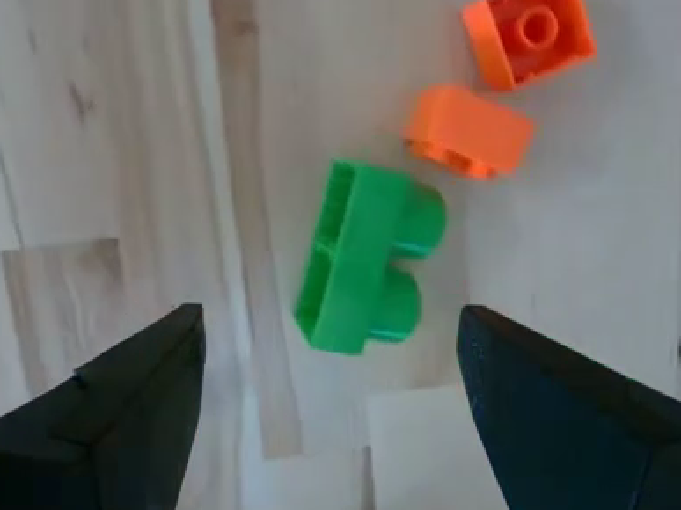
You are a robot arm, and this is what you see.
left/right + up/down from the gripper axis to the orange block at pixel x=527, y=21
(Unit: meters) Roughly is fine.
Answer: Right by 0.07 meters / up by 0.06 meters
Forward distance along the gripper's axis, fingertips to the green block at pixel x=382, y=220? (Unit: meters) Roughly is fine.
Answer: 0.08 meters
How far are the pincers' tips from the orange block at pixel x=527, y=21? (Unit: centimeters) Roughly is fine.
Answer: 14 centimeters
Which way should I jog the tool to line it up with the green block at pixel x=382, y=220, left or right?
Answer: Right
